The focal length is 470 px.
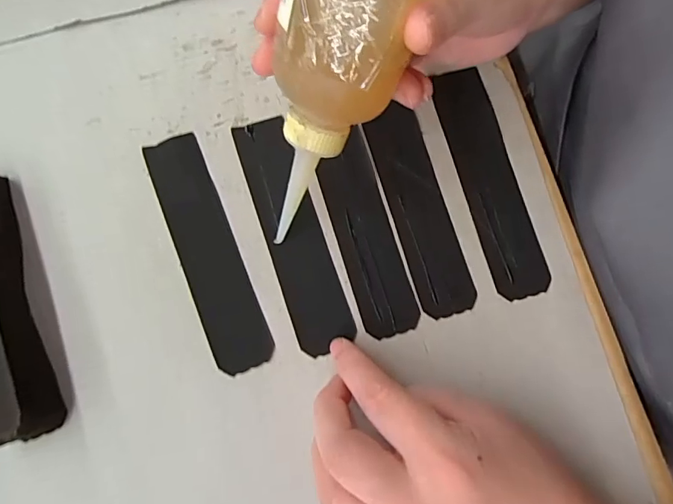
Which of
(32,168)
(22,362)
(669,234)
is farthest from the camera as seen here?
(32,168)

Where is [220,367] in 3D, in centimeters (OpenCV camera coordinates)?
(-6.3, 6.3, 25.2)

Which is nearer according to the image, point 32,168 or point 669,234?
point 669,234

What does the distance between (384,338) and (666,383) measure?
13.1cm

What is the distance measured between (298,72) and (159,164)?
124 mm

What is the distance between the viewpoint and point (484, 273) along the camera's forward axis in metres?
0.261

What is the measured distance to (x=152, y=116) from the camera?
0.278 metres

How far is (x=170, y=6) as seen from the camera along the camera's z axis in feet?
0.951

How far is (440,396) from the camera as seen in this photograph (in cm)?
22.7

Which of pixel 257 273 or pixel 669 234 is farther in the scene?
pixel 257 273

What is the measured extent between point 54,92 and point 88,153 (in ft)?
0.148

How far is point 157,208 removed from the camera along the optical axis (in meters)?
0.268

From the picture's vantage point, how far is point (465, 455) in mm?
188

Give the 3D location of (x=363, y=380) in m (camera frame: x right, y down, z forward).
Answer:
(0.012, 0.060, 0.217)

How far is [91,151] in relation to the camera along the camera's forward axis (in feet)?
0.896

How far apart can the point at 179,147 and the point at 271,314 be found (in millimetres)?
113

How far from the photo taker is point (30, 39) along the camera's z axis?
0.285 meters

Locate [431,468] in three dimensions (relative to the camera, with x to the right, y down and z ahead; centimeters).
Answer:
(3.8, 8.8, 18.9)

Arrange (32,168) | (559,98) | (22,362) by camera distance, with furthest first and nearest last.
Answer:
(559,98) > (32,168) > (22,362)

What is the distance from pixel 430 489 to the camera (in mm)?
187

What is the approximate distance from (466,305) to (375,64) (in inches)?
5.55

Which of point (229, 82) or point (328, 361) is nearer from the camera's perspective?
point (328, 361)

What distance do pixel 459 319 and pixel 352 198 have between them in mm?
90
